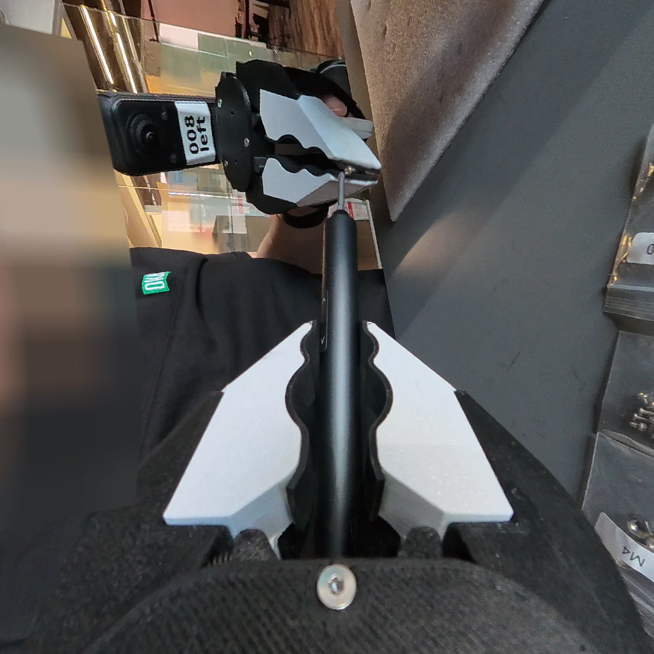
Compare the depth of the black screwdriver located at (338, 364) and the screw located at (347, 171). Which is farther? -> I'd go with the screw.
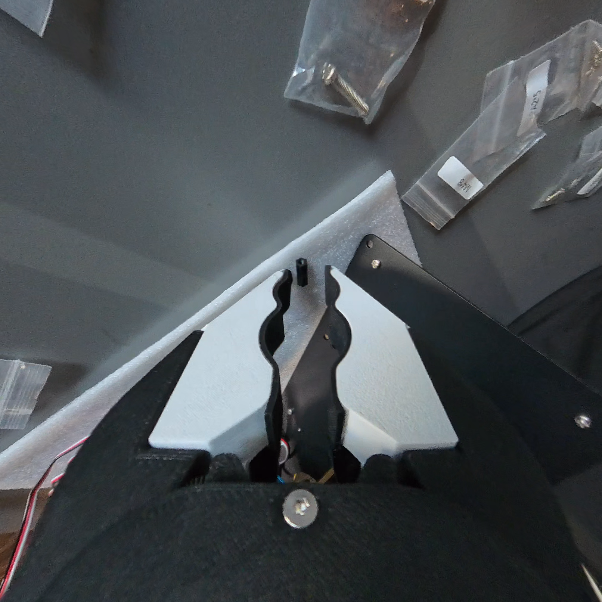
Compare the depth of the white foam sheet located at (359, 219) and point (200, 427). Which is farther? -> I'd go with the white foam sheet located at (359, 219).
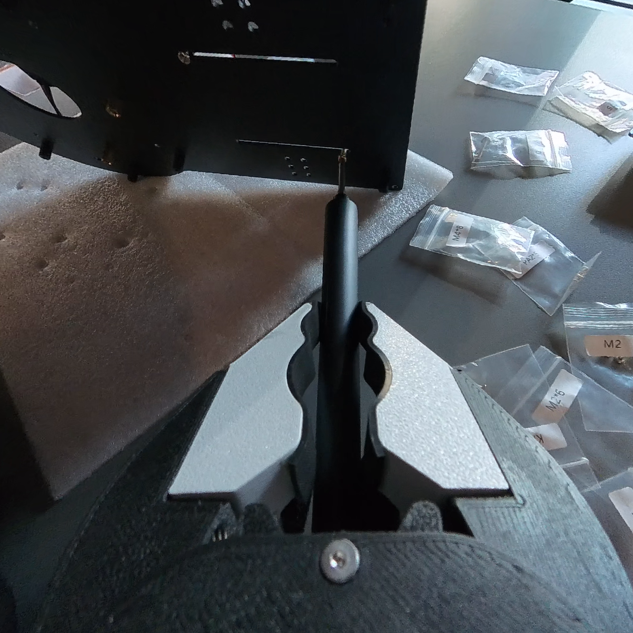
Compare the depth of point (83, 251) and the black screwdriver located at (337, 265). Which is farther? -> I'd go with point (83, 251).
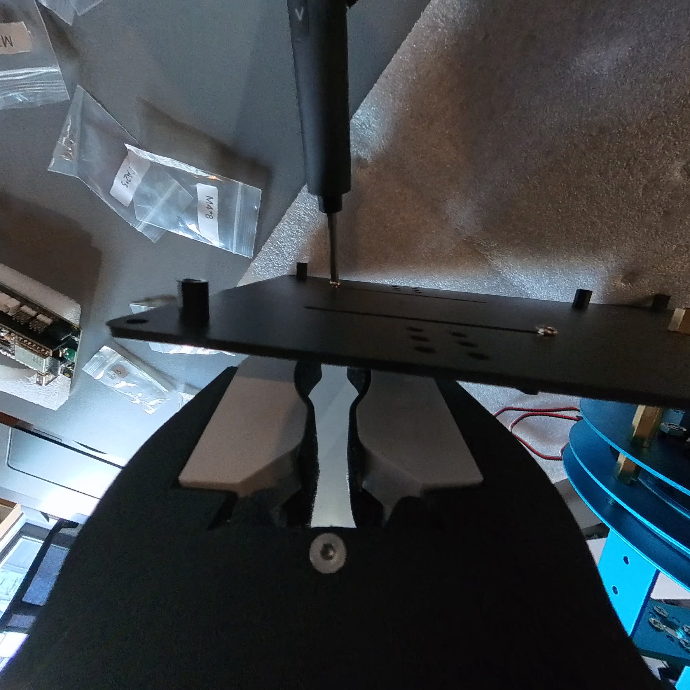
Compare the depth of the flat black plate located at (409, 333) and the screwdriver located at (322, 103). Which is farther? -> I'd go with the screwdriver.
